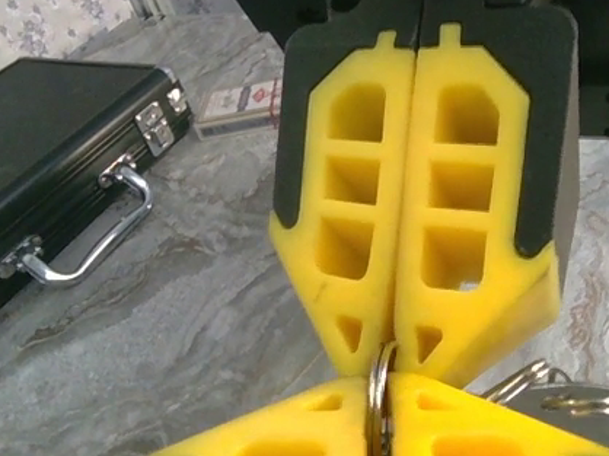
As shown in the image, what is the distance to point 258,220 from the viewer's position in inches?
16.42

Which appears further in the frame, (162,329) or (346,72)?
(162,329)

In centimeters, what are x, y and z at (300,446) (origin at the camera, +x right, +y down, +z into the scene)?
(0.0, 2.7, 7.4)

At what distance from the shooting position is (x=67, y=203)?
0.43 meters

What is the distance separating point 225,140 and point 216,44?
0.22 meters

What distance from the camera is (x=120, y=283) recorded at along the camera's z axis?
15.94 inches

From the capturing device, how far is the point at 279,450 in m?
0.07

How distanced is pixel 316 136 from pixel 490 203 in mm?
34

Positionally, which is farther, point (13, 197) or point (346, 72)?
point (13, 197)

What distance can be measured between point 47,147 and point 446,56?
1.310 ft

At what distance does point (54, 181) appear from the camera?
0.42 metres

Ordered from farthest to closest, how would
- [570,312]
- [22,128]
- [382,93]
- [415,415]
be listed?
[22,128] > [570,312] > [382,93] > [415,415]

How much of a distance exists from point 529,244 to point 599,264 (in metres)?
0.26

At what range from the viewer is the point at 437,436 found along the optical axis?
2.78 inches

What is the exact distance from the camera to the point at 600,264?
12.23 inches

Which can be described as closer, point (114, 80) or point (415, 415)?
point (415, 415)

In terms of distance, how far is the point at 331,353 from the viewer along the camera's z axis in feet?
0.33

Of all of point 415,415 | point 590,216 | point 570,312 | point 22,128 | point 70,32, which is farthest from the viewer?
point 70,32

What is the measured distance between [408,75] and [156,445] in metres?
0.27

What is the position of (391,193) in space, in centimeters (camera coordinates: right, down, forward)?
(1.5, -0.6, 9.7)

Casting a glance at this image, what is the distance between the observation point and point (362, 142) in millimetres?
111

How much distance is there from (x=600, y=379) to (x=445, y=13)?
233 mm

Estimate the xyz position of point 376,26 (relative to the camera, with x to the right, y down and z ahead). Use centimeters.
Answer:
(1.3, -3.7, 10.2)
